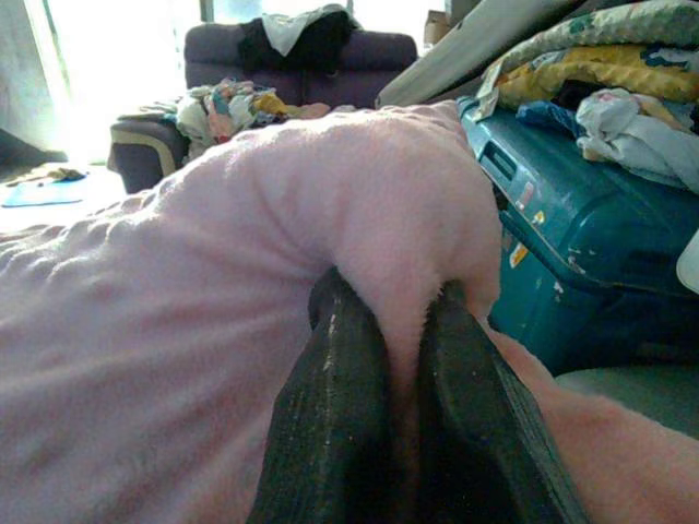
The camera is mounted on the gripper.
camera depth of point column 333, row 247 (cm): 8.7
depth at point column 604, row 445 (cm): 7.9
estimated depth of point column 547, row 186 (cm): 62.8
line length point column 634, row 430 to point column 230, row 248 (cm): 9.4
point column 558, row 36 depth value (cm): 76.7
nearer item, point column 230, row 248 vs point column 634, row 430: point column 634, row 430
